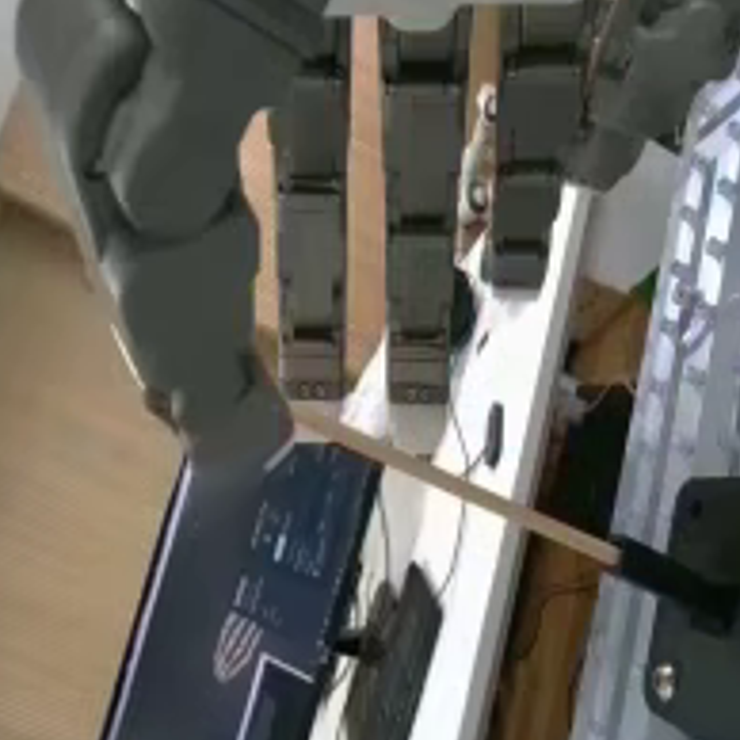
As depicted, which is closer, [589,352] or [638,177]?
[638,177]

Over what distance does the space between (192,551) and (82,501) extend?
6.051ft

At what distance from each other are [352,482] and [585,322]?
1.458m

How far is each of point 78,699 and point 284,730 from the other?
197.3cm

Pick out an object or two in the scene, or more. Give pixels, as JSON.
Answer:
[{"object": "chopstick", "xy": [459, 486]}]

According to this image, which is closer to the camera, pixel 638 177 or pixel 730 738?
pixel 730 738

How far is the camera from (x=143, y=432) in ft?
8.103

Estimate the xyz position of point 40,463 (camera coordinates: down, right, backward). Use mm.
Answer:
(320, -1490, -2400)

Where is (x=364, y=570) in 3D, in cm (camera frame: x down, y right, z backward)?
(32.7, -1.2, -112.7)

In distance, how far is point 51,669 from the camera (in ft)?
7.577

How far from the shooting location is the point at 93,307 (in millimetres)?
2506

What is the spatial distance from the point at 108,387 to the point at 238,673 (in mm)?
1932

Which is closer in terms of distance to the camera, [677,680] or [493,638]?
[677,680]

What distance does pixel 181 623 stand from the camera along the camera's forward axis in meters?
0.864

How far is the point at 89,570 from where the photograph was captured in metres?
2.373

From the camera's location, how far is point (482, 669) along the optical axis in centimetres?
51.5

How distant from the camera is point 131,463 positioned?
2448 millimetres

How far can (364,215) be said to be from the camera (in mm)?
2659
